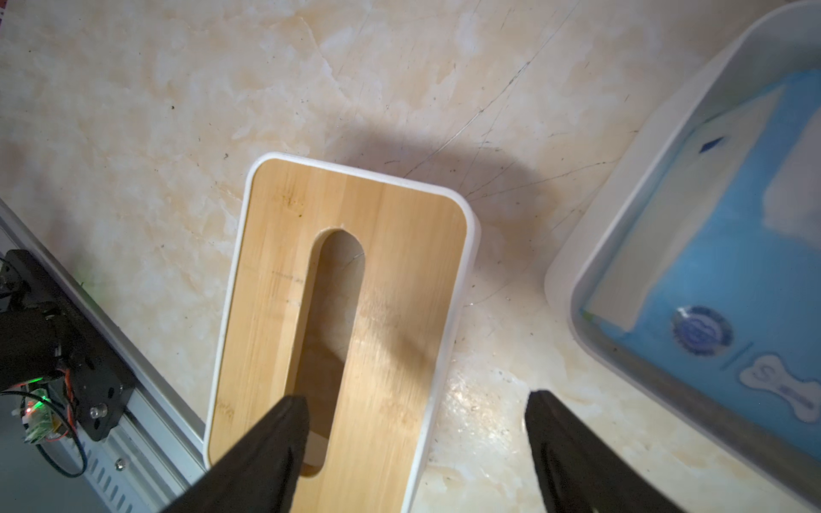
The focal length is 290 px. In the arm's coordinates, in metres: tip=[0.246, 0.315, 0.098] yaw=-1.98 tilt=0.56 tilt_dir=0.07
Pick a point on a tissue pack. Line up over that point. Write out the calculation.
Tissue pack: pixel (693, 248)
Spot straight below the gripper: (429, 389)
Offset right in the image: about 0.086 m
Offset up in the image: about 0.053 m
Image right, in the arm's axes = (cos(yaw), sin(yaw)) = (cos(-1.98), sin(-1.98)) = (-0.398, -0.917)
Image up, in the arm's axes = (-sin(yaw), cos(yaw)) = (0.917, -0.398)
Move = offset right * image right + offset up * image up = 0.086 * (-0.398, -0.917) + 0.053 * (0.917, -0.398) = (0.014, -0.100) m
Target = tip + move = (0.246, 0.315) + (0.014, -0.100) = (0.260, 0.215) m
Distance to move = sqrt(0.014^2 + (-0.100)^2) = 0.101 m
Lined up before moving (within 0.02 m)? 0.101 >= 0.02, so no
